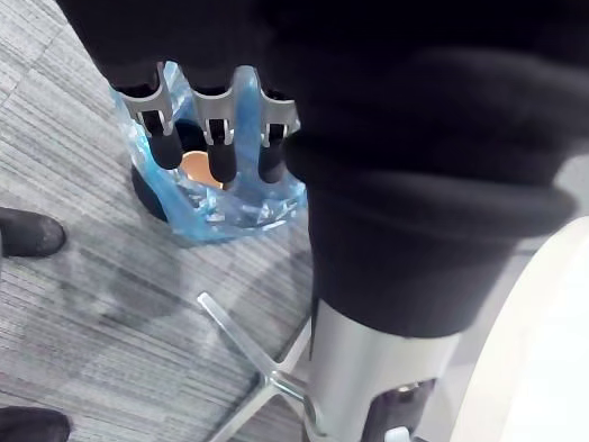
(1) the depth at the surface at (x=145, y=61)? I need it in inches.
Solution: 2.7in
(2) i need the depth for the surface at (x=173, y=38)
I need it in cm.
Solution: 6.4cm
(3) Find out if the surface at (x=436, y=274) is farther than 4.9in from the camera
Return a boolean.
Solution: False
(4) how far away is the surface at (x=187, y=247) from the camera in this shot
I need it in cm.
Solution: 63.3cm
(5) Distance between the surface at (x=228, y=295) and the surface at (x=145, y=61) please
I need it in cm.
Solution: 64.1cm
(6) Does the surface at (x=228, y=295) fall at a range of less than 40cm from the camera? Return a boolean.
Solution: False
